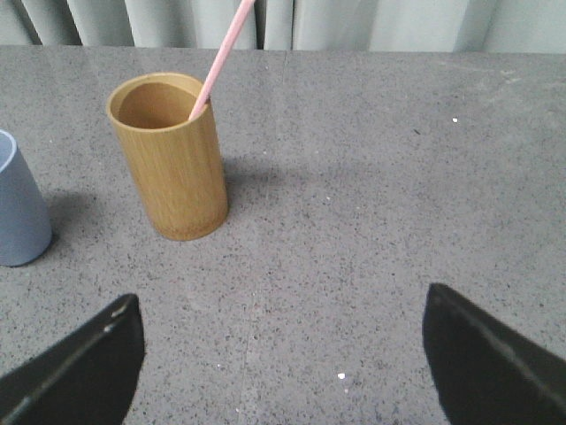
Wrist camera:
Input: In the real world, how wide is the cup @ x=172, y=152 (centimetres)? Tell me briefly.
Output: The span of the cup @ x=172, y=152 from edge to edge is 7.5 cm.
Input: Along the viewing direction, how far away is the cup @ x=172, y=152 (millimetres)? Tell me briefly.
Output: The distance between the lens and the cup @ x=172, y=152 is 327 mm.
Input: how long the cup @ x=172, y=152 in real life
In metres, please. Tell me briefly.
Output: Tip to tip, the cup @ x=172, y=152 measures about 0.147 m.
